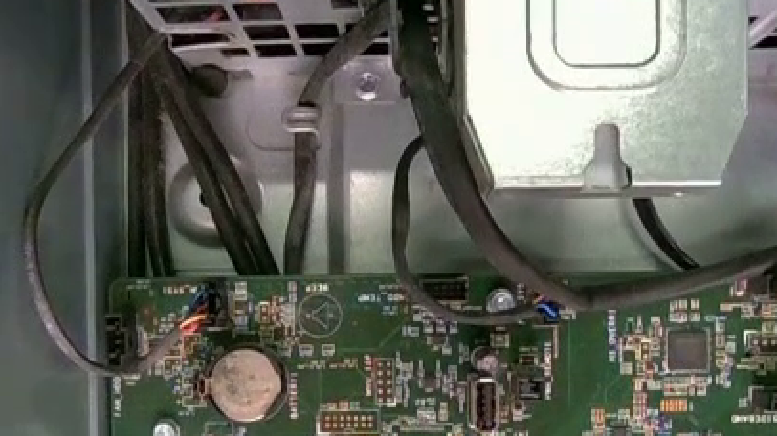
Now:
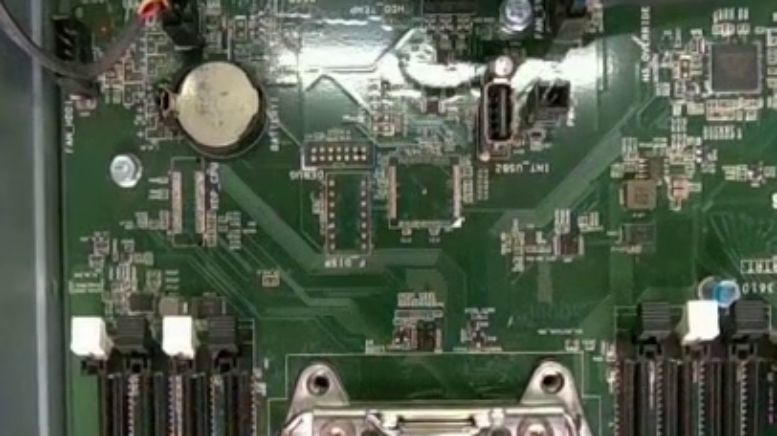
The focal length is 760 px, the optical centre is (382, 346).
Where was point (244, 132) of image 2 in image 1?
[268, 408]
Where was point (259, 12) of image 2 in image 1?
[280, 299]
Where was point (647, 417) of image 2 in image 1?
out of view
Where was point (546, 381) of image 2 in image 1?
out of view
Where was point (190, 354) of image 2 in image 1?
out of view
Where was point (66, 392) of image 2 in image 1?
out of view
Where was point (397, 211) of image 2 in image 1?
out of view
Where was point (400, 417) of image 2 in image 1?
out of view
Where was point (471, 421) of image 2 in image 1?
out of view
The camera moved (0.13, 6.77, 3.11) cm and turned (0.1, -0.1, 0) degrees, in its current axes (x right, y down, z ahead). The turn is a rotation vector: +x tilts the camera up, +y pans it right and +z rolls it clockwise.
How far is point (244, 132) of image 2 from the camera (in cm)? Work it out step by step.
Same point in image 1: (268, 408)
Lens distortion: small
Without the rotation = (268, 408) rotated by (-0.1, 0.1, 0) degrees = (269, 409)
Shift in y = 409 − 132 = 277 px
Pixels from centre = 409 − 346 = 63 px
Depth = (focal length × move down − pixels from centre × move ahead) ÷ shift = (760 × 6.77 − 63 × 3.11) ÷ 277 = (5145.2 − 195.93) ÷ 277 = 4949.27 ÷ 277 = 17.9 cm
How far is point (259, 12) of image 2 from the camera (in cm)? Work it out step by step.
Same point in image 1: (280, 299)
Lens distortion: small
Without the rotation = (280, 299) rotated by (-0.1, 0.1, 0) degrees = (281, 300)
Shift in y = 300 − 12 = 288 px
Pixels from centre = 300 − 346 = -46 px
Depth = (focal length × move down − pixels from centre × move ahead) ÷ shift = (760 × 6.77 − (-46) × 3.11) ÷ 288 = (5145.2 − (-143.06)) ÷ 288 = 5288.26 ÷ 288 = 18.4 cm
